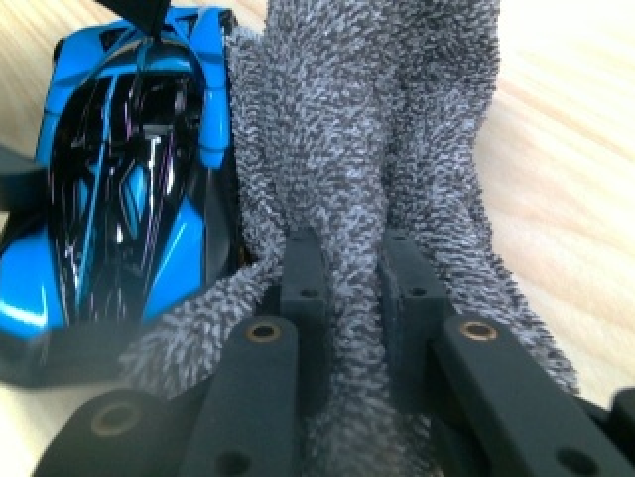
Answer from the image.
Does the grey cloth at [366, 150] lie beyond 0.1 m of the camera?
No.
What distance is there between the grey cloth at [366, 150] and the spot at pixel [358, 209]?
Roughly 0.013 m.
Find the distance between the spot at pixel [582, 28] and the camera.
Roughly 0.167 m.
Farther one, the spot at pixel [590, 118] or the spot at pixel [296, 279]?
The spot at pixel [590, 118].
What is the range offset of the spot at pixel [431, 42] behind the spot at pixel [358, 209]?
Roughly 0.023 m.
Please report the distance between the lens and the spot at pixel [68, 273].
Roughly 0.102 m.
